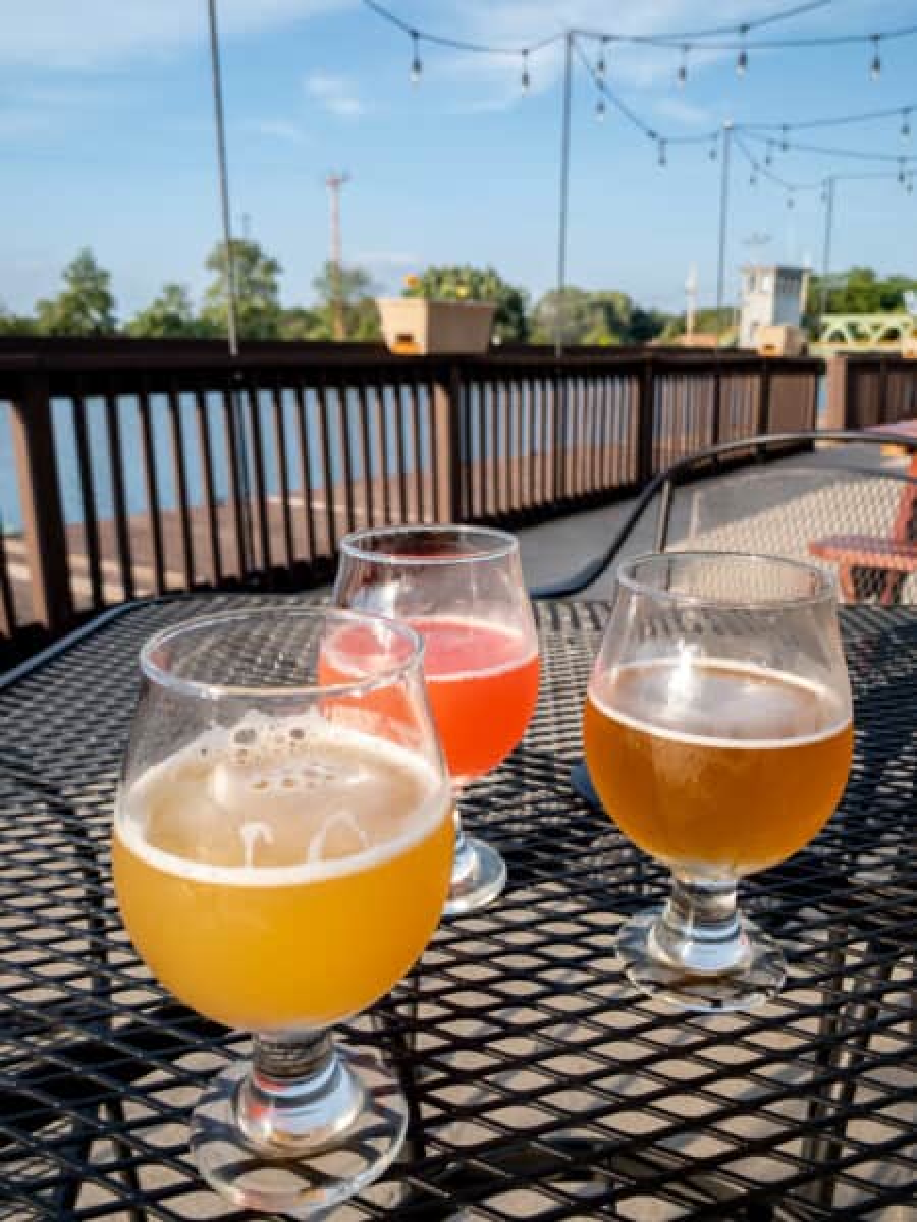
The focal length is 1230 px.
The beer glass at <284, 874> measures 91 mm across.
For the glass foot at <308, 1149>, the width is 60 mm.
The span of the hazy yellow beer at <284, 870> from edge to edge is 92 mm.
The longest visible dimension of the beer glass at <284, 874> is 167 mm.
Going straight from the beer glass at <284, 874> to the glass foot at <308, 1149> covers 81 mm.
